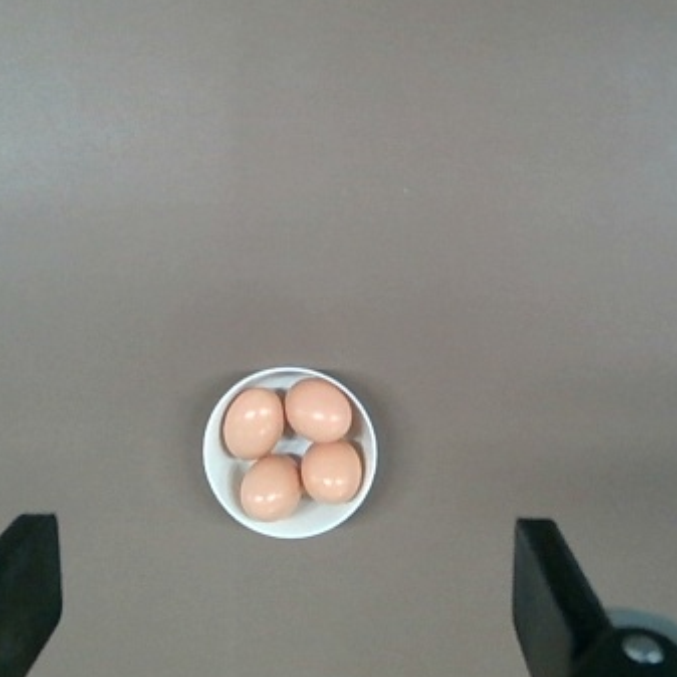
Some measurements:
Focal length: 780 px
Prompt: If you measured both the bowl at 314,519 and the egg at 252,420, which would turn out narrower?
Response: egg

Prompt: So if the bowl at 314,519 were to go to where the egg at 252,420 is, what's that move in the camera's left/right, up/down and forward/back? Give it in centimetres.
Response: 4.1 left; 7.1 up; 1.1 back

